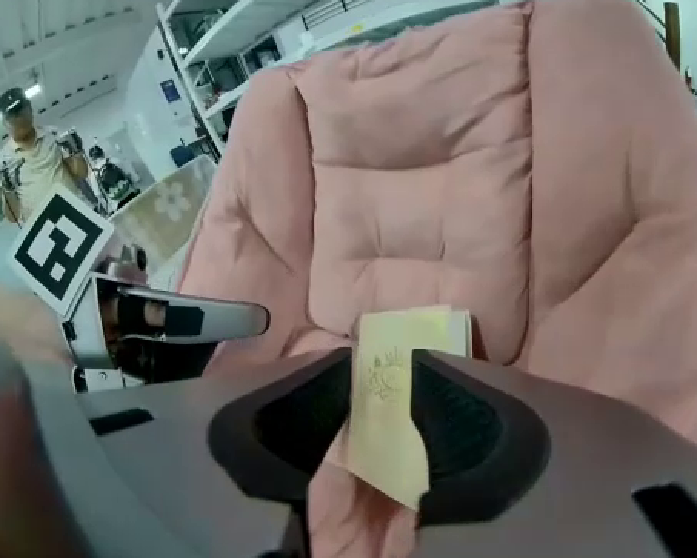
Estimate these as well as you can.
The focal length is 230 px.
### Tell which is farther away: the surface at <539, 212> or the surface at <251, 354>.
surface at <251, 354>

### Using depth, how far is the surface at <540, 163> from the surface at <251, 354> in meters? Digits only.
0.476

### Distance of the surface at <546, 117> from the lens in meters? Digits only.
0.151

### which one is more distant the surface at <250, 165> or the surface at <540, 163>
surface at <250, 165>

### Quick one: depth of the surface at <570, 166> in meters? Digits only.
0.139

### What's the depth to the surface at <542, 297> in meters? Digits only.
0.200

